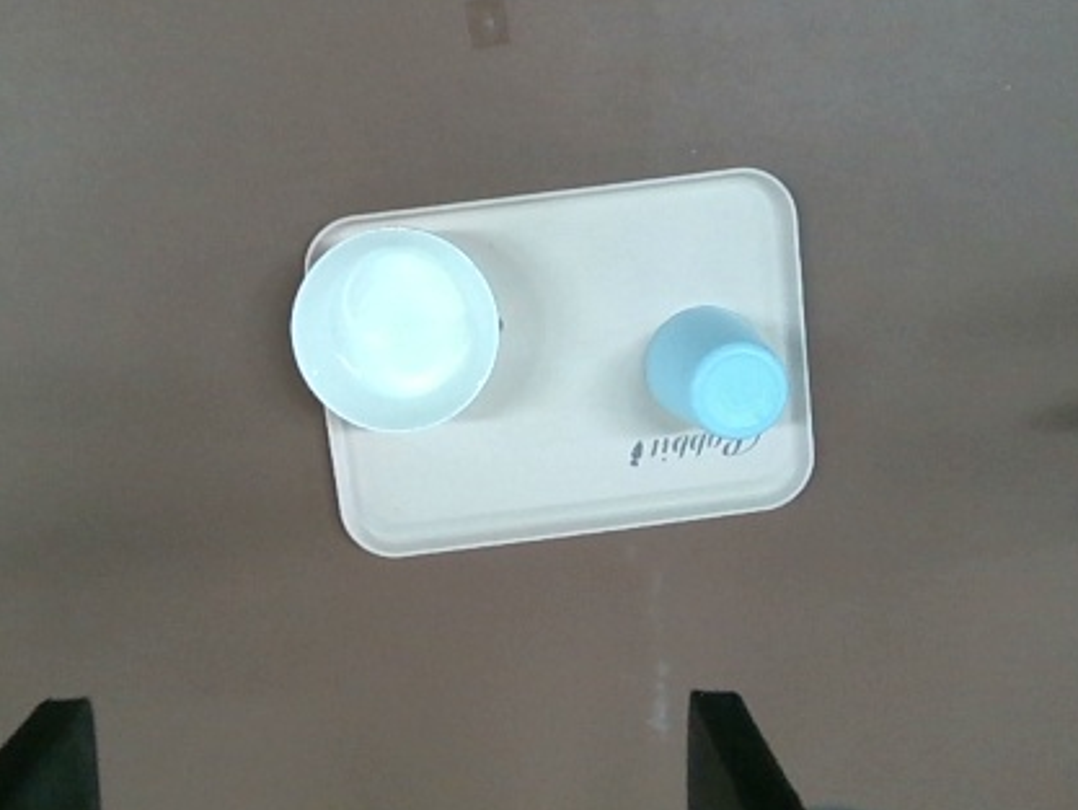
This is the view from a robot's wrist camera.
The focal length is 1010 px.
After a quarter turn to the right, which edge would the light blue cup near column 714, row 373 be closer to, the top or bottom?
bottom
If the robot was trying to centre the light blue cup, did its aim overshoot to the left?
yes
